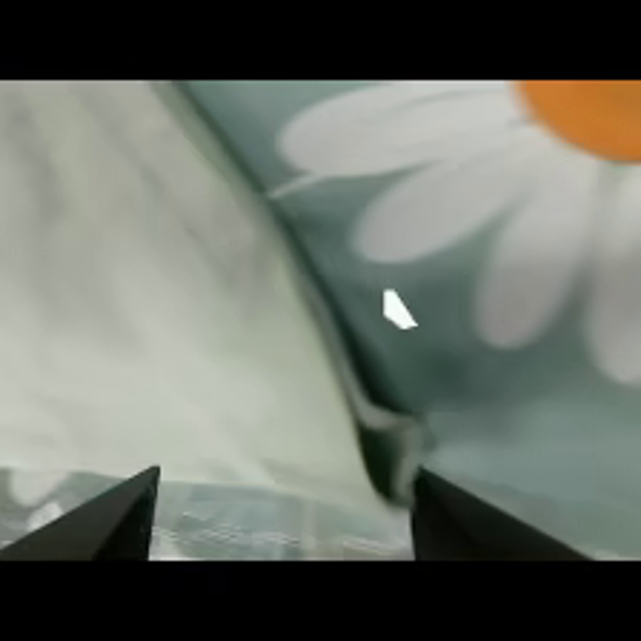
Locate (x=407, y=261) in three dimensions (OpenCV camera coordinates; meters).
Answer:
(0.029, -0.021, 0.146)

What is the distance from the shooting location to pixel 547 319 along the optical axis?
14.3 centimetres

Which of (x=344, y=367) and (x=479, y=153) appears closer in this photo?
(x=479, y=153)

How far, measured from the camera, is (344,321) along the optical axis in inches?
6.57

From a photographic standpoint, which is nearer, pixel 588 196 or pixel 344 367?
pixel 588 196

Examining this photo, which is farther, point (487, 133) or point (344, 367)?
point (344, 367)

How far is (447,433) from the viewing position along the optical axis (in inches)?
7.24

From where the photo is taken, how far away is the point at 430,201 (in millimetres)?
133

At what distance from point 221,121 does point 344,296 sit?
5.0cm

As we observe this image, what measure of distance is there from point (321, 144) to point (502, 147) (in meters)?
0.035

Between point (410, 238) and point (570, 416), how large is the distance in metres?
0.062

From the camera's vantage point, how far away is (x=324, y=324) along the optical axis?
0.550ft

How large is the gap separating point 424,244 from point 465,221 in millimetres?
11

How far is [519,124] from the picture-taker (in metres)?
0.116

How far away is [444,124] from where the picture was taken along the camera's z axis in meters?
0.121

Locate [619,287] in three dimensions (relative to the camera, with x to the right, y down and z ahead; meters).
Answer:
(0.068, -0.014, 0.131)

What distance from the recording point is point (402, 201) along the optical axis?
0.446 ft

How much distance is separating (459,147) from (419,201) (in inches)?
0.57

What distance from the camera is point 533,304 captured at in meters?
0.142

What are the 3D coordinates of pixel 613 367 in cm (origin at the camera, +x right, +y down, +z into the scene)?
(7.4, 0.3, 14.6)
